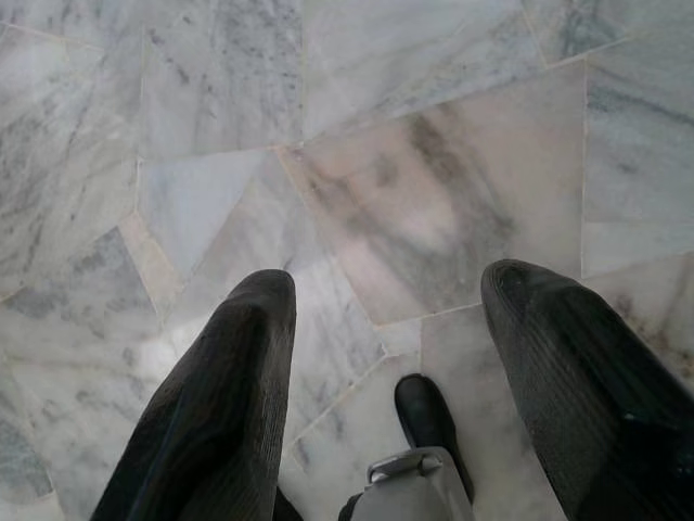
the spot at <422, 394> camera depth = 0.636 m.
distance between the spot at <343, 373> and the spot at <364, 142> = 0.366 m.
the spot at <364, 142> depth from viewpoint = 0.703 m.
